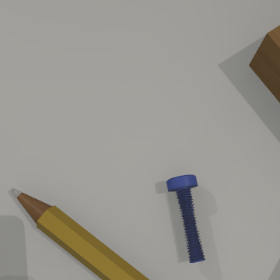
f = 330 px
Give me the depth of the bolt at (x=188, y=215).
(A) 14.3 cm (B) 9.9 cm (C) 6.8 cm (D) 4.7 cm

B

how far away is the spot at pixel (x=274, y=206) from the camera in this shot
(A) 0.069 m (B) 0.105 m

B

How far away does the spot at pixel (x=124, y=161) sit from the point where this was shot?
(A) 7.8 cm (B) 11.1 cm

B

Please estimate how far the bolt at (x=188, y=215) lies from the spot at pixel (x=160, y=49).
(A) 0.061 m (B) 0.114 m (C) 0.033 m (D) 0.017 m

A

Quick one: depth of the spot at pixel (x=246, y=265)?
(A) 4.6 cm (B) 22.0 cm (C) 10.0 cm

C

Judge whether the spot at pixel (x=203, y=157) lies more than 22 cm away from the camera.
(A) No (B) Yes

A

